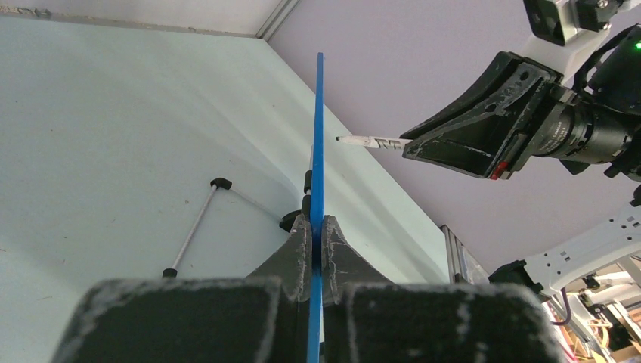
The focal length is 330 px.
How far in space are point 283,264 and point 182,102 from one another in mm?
408

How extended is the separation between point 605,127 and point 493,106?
0.116 meters

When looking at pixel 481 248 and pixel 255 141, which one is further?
pixel 481 248

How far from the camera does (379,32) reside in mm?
790

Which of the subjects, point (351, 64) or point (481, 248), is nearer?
point (351, 64)

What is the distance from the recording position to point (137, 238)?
27.3 centimetres

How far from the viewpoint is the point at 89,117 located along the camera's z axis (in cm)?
31.4

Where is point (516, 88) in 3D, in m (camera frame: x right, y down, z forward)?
(0.155, -0.074, 0.258)

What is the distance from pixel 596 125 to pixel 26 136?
48.7 centimetres

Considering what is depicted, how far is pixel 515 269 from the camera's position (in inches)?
23.42

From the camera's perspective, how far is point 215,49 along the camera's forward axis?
1.985 ft

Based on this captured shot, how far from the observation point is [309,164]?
1.905 feet

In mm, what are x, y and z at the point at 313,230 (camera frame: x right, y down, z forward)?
(-4, 18, 122)

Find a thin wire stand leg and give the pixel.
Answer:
[193, 231]

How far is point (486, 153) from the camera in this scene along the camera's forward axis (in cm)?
29.3

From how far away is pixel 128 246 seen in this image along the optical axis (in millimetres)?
264

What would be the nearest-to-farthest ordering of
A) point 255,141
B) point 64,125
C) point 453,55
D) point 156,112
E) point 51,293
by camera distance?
point 51,293 < point 64,125 < point 156,112 < point 255,141 < point 453,55

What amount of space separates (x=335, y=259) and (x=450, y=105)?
25.6cm
